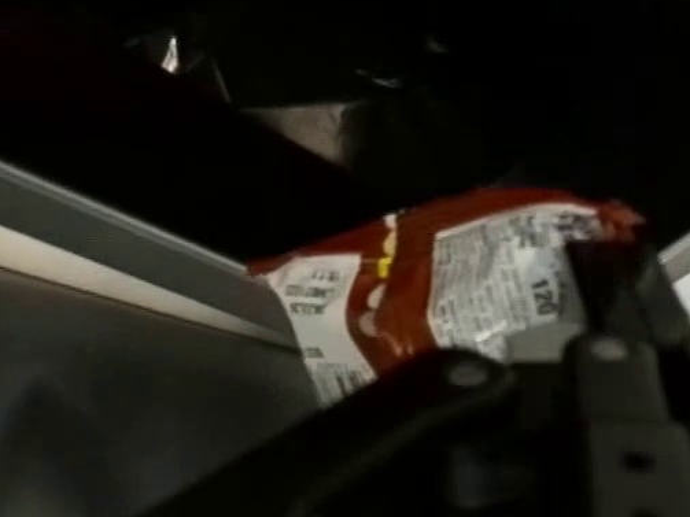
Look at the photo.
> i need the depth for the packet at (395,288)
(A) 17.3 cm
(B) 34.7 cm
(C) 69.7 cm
A
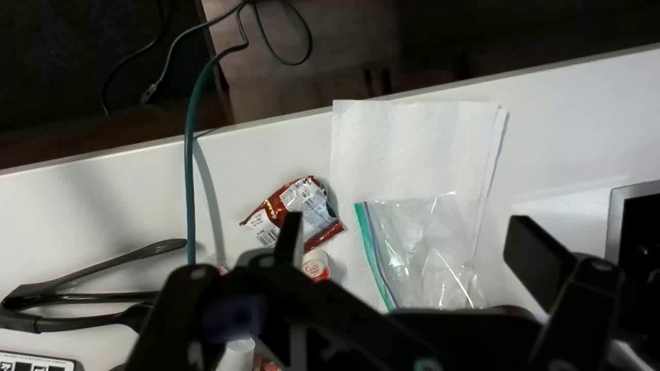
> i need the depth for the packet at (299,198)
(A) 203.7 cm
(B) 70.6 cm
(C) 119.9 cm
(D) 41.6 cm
D
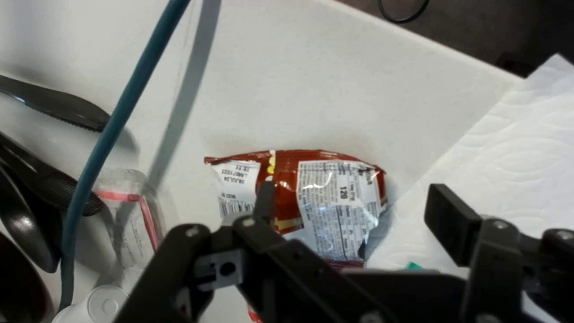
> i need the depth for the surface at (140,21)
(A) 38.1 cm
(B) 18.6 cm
B
